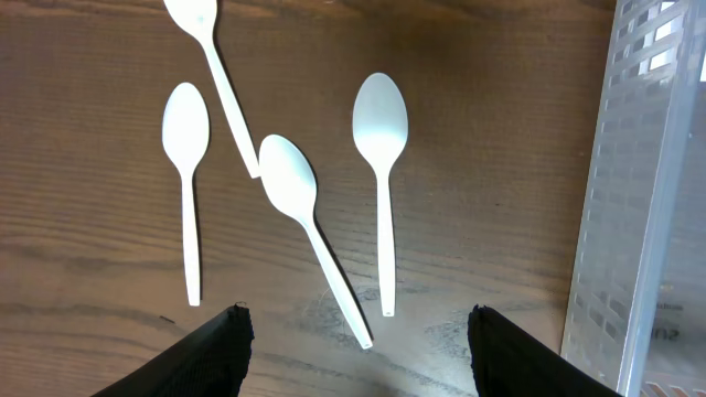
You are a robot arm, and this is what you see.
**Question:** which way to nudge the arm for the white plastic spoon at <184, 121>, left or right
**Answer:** Left

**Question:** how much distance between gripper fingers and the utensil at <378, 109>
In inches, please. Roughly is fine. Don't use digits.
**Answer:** Seven inches

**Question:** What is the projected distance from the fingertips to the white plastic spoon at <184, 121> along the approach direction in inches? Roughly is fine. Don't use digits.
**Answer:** Eight inches

